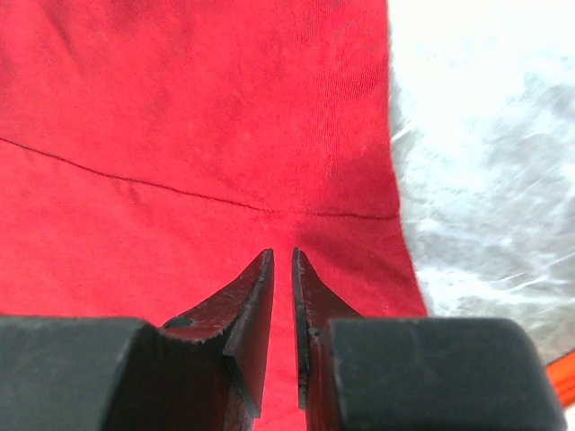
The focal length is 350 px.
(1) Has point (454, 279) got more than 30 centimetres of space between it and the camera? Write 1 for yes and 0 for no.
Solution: 0
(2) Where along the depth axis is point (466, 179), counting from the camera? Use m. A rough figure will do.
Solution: 0.15 metres.
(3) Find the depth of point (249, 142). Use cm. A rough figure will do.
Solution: 15 centimetres.
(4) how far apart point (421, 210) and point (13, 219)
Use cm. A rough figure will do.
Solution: 22 centimetres.
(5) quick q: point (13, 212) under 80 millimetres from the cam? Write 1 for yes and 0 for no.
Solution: 0
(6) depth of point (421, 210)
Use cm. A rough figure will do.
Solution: 15 centimetres.
